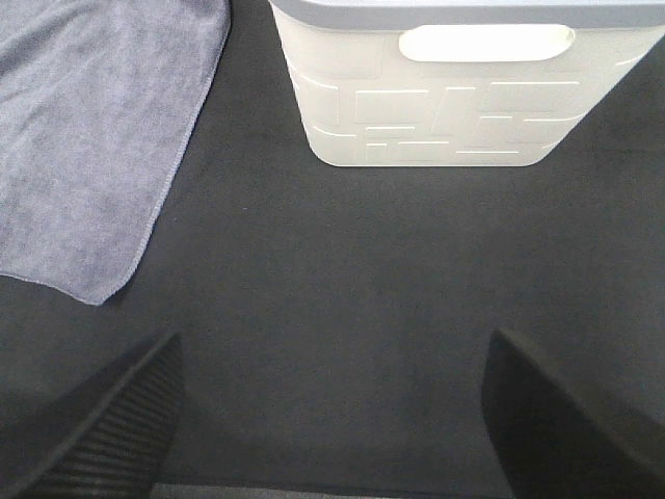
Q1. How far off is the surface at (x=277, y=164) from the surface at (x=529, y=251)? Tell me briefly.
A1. ~22.3 cm

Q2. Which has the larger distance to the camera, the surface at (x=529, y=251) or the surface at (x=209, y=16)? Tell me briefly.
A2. Looks like the surface at (x=209, y=16).

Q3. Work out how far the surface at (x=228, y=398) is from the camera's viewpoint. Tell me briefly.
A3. It's 38.7 cm away.

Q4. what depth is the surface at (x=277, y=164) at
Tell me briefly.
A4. It's roughly 45.5 cm from the lens.

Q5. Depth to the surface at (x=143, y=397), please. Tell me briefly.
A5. About 9.6 cm.

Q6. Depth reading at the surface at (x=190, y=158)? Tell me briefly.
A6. Looks like 45.8 cm.

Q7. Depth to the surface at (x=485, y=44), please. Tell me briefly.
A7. Its depth is about 29.1 cm.

